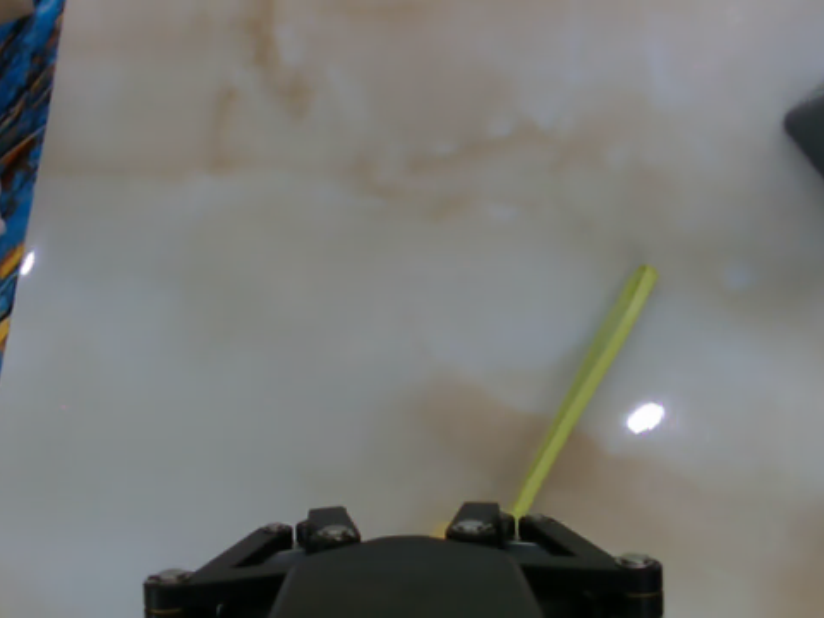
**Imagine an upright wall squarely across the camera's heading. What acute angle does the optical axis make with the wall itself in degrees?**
1 degree

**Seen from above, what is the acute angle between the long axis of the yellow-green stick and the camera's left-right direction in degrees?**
61 degrees

